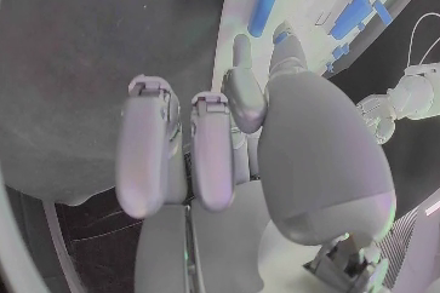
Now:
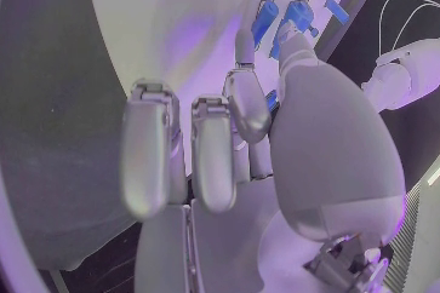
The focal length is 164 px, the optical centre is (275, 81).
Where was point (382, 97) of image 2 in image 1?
[406, 105]
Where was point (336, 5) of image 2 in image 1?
[381, 6]
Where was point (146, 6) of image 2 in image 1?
out of view
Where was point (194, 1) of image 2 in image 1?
out of view
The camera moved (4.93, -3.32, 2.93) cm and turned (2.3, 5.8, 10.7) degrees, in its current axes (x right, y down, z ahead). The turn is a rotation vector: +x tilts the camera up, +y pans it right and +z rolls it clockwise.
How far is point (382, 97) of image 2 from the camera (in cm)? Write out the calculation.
In image 1: (406, 105)
Lens distortion: too large to triangulate
Estimated depth ~ 32.0 cm
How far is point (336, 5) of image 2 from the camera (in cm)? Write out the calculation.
In image 1: (381, 6)
Lens distortion: too large to triangulate
Estimated depth ~ 24.2 cm
